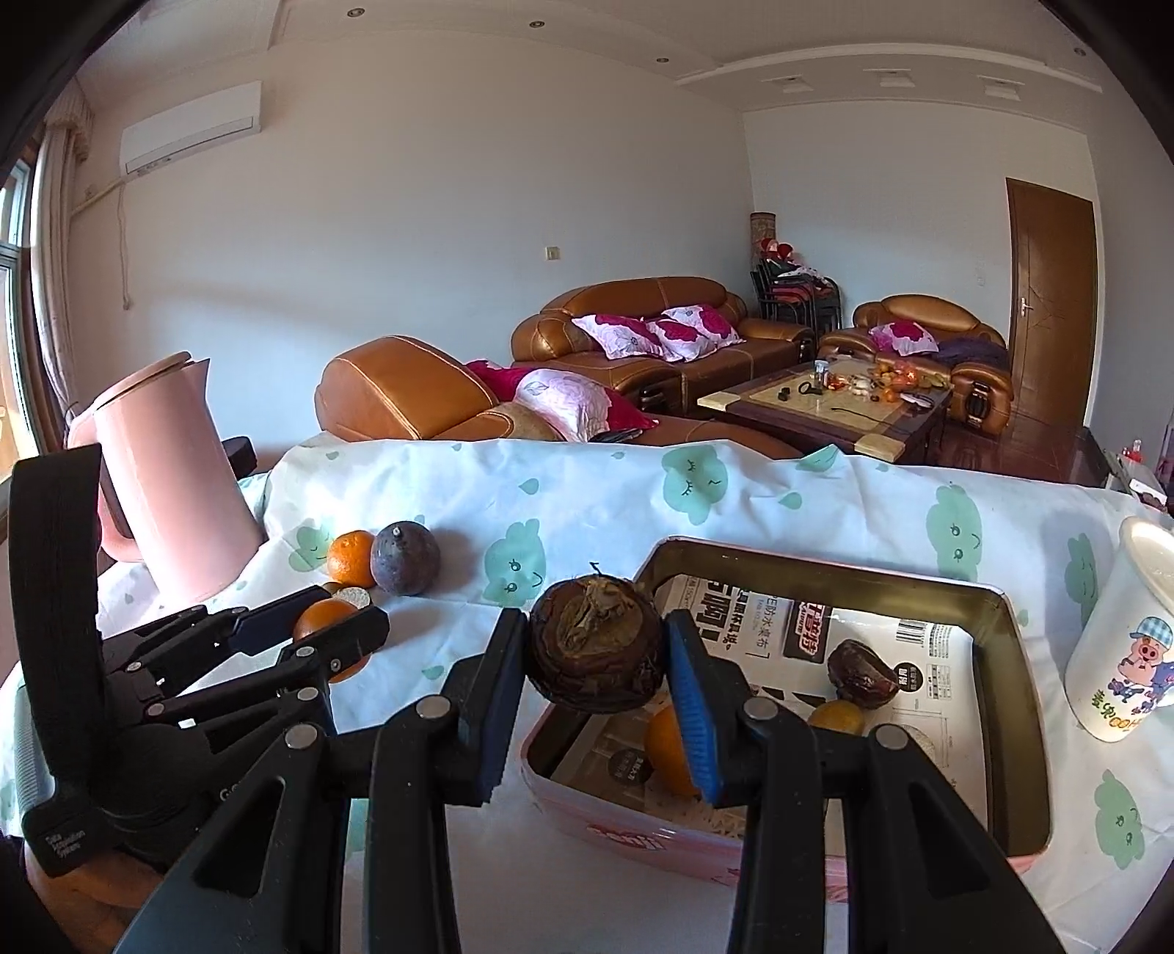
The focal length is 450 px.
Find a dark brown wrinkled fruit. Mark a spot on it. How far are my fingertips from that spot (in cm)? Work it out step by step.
Where the fingertips would meet: pixel (596, 630), depth ≈ 12.9 cm
Dark brown wrinkled fruit: pixel (596, 643), depth ≈ 10.4 cm
Ahead = object depth - fingertip depth = 10.4 - 12.9 = -2.5 cm
Right of the fingertips ≈ 0.0 cm
Down from the fingertips ≈ -0.4 cm
Distance = √(ahead² + right² + down²) = √((-2.5)² + 0.0² + (-0.4)²) = 2.5 cm
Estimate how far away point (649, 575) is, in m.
0.233
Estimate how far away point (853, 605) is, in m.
0.212
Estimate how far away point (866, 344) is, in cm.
275.0
